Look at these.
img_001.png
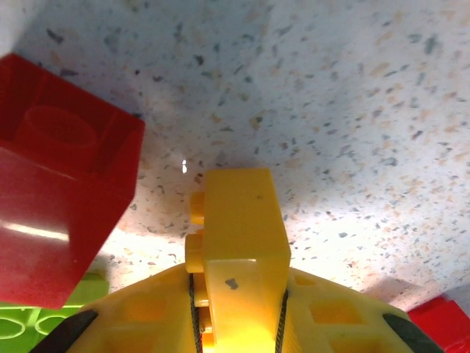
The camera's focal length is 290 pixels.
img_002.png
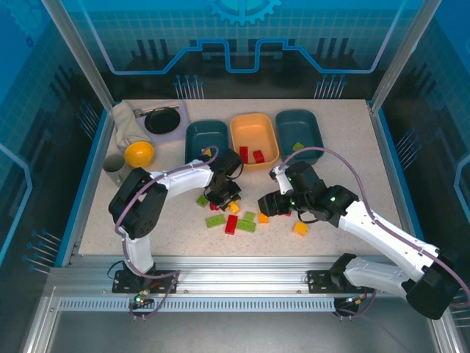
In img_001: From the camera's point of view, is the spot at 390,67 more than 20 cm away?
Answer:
No
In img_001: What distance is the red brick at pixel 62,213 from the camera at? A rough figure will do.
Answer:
5 cm
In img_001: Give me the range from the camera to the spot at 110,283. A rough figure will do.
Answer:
11 cm
